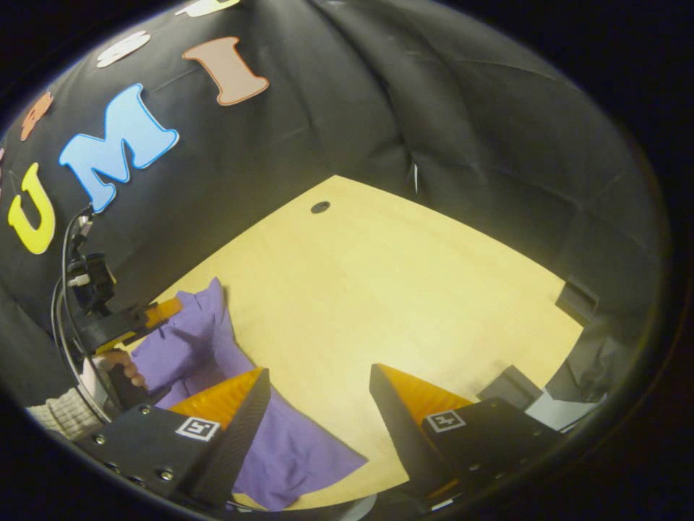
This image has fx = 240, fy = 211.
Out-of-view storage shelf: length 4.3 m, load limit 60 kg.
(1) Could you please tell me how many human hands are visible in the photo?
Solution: One hand
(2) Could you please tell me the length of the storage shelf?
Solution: The storage shelf is 4.3 m long.
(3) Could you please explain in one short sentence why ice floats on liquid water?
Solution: Ice floats because it is less dense than liquid water.
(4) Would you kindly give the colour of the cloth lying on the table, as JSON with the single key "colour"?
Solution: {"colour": "purple"}
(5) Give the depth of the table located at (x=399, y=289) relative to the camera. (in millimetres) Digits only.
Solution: 335
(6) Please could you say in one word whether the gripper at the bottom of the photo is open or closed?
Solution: Open
